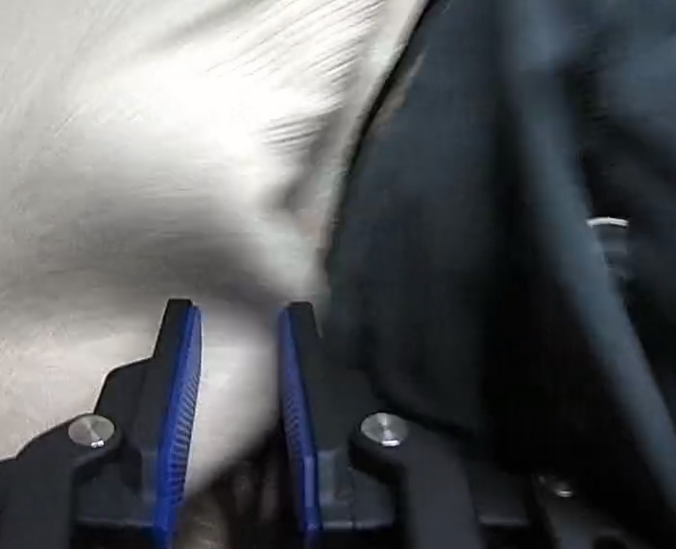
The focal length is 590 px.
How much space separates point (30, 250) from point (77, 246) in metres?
0.013

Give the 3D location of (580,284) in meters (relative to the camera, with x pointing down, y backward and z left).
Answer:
(0.002, -0.069, -0.030)

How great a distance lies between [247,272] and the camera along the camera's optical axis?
0.131 m

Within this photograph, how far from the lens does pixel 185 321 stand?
4.35 inches

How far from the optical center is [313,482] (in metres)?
0.074

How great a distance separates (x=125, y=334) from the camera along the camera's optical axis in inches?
5.33

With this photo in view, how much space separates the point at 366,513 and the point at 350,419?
1.8 centimetres

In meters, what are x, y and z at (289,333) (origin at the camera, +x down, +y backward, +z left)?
(0.011, -0.107, 0.009)

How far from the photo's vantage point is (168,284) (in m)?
0.135

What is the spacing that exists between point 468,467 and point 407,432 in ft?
0.033

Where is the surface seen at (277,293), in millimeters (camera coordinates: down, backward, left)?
(4, -130, 13)

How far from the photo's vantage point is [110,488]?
7.1cm

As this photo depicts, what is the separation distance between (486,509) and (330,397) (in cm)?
3.0

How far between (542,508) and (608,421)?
0.014 metres

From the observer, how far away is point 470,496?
0.069m

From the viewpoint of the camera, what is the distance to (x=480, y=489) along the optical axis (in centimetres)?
7.6

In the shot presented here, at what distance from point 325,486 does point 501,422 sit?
28mm

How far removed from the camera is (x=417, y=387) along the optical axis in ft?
0.314
